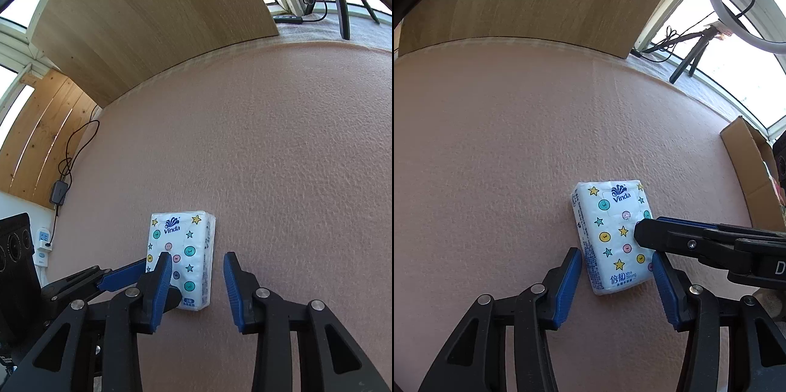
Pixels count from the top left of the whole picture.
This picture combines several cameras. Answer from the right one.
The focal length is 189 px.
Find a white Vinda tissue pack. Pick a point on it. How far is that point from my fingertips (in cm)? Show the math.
Where the fingertips would meet: pixel (616, 252), depth ≈ 13.1 cm
White Vinda tissue pack: pixel (612, 236), depth ≈ 11.7 cm
Ahead = object depth − fingertip depth = 11.7 − 13.1 = -1.4 cm
Right of the fingertips ≈ -0.2 cm
Down from the fingertips ≈ -1.4 cm
Total distance = √(ahead² + right² + down²) = √((-1.4)² + (-0.2)² + (-1.4)²) = 2.0 cm
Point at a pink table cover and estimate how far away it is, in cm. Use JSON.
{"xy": [493, 177], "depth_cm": 12.1}
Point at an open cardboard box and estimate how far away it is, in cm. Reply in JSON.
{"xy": [756, 174], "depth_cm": 25.6}
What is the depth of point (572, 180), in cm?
15.1
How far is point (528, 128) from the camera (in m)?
0.150
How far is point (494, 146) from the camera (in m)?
0.130
